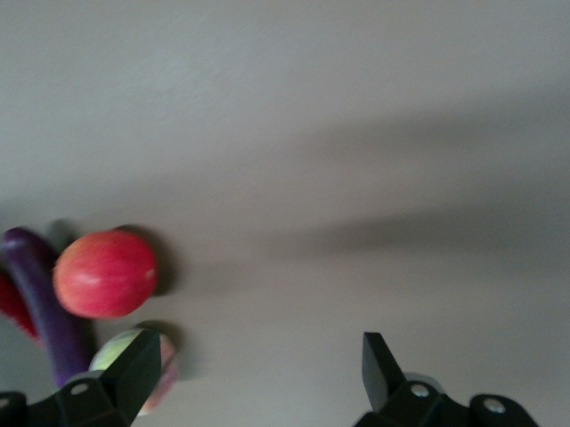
Q1. How far does the spot at pixel 239,135 lie from the point of view of this shot?
Options: 28.8 cm | 17.8 cm
A1. 28.8 cm

Q2. Give me the depth of the spot at pixel 95,139.
Options: 30.6 cm | 14.9 cm
A2. 30.6 cm

Q3. I'd like the distance from the camera to the spot at pixel 347,414.
Options: 37.1 cm | 22.4 cm
A3. 37.1 cm

